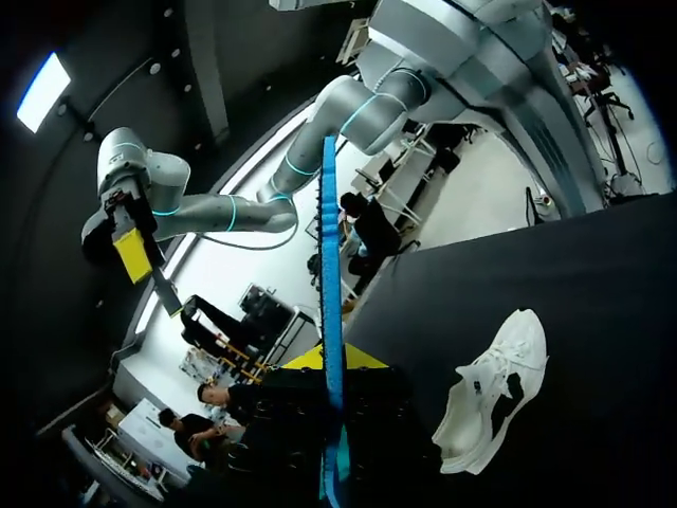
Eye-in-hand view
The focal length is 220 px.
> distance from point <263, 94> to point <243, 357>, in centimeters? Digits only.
389.3
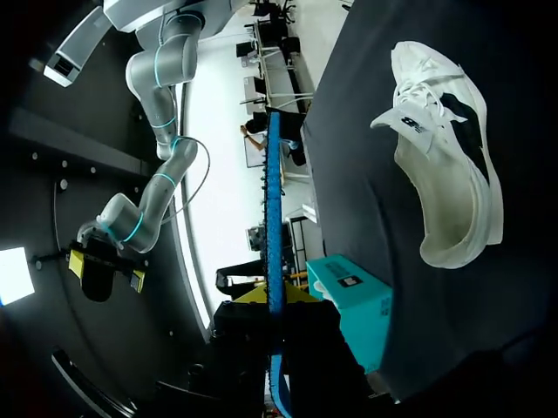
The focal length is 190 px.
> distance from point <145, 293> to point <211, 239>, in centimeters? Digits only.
161.2
